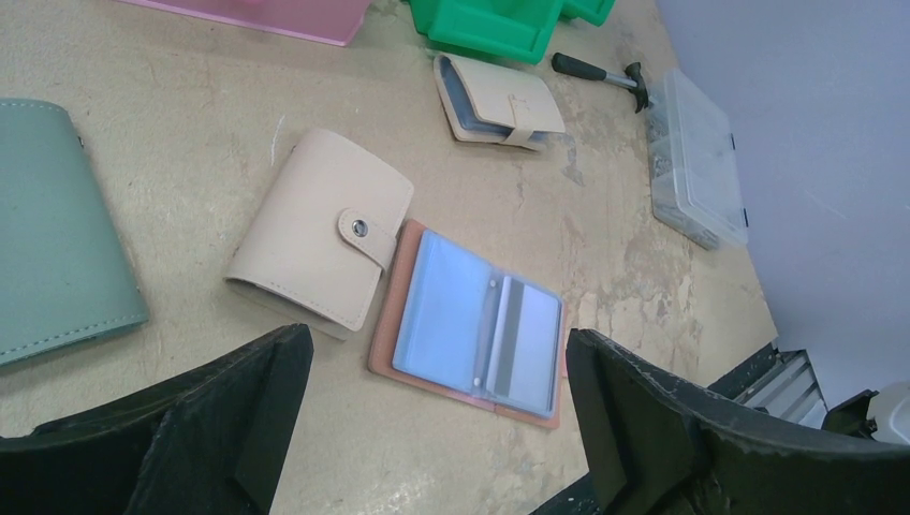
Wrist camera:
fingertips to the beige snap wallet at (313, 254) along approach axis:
0.083 m
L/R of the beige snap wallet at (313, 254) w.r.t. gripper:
left
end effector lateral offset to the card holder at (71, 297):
left by 0.149 m
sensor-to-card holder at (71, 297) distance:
0.184 m
